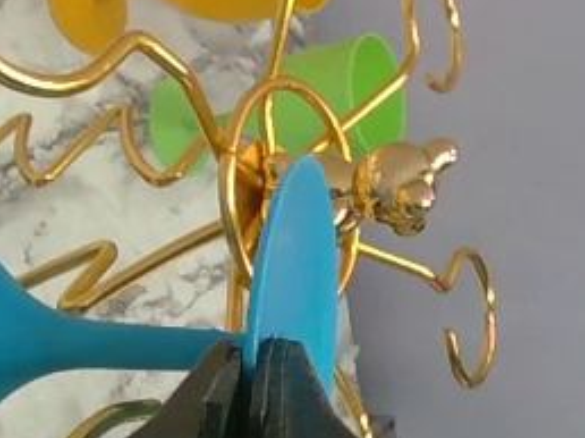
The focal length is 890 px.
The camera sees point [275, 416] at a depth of 10 centimetres.
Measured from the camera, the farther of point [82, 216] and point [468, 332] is point [468, 332].
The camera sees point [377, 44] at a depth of 60 centimetres.
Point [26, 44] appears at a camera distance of 55 centimetres.
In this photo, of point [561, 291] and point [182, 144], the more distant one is point [561, 291].
